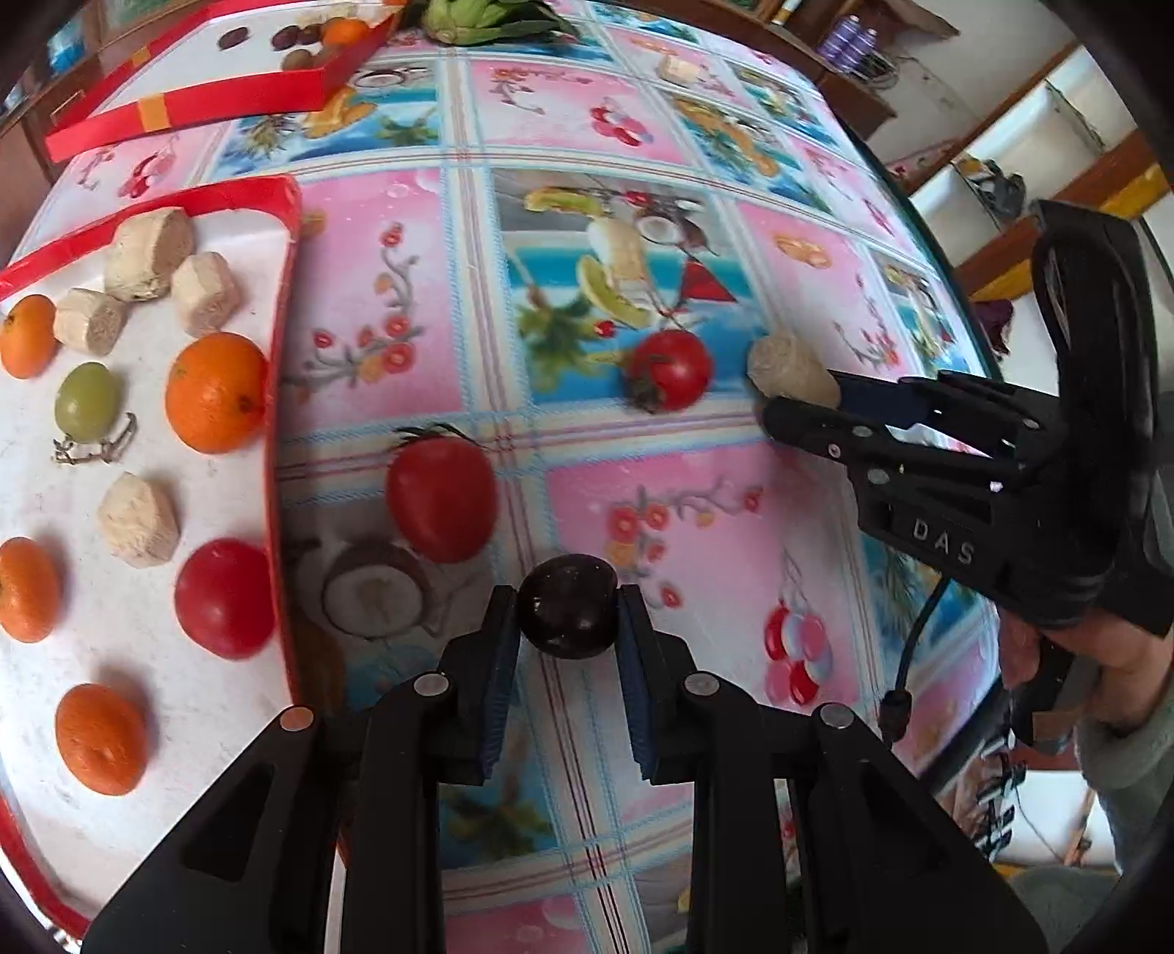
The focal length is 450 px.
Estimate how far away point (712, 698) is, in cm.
7.2
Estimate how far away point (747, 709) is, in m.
0.07
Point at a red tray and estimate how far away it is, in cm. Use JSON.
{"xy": [232, 495], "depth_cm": 11.3}
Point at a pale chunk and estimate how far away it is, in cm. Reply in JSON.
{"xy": [793, 368], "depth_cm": 15.6}
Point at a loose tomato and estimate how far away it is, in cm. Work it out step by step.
Position in the image: (442, 503)
Endpoints: (384, 493), (497, 493)
Span in the image = 497 - 384 = 113 px
True span ≈ 3.0 cm
Distance from the camera = focal length × true span / span in the image = 450 × 3.0 / 113 = 11.9 cm
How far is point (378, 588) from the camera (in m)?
0.12
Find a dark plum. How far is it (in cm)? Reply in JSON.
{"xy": [566, 604], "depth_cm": 10.9}
